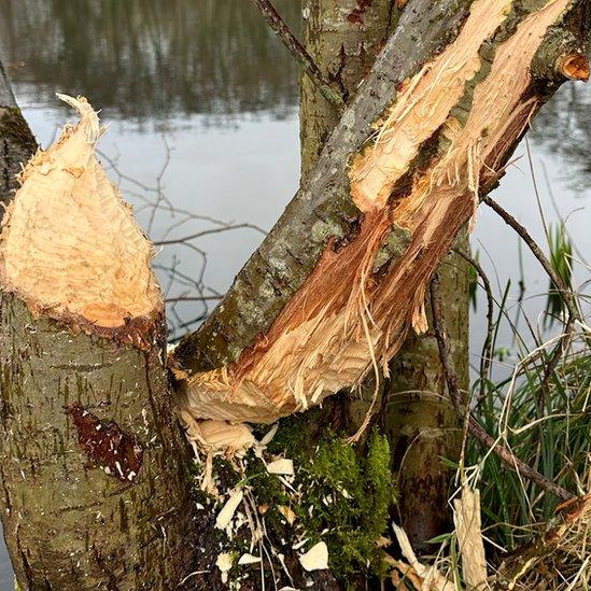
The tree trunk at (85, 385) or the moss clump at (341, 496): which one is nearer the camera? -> tree trunk
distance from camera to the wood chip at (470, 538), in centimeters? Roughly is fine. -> 98
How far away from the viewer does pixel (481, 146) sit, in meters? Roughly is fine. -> 0.76
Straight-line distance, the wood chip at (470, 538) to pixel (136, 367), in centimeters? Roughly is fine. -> 37
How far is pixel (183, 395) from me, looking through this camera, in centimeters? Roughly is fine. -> 89
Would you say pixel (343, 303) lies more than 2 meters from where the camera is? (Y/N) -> N.
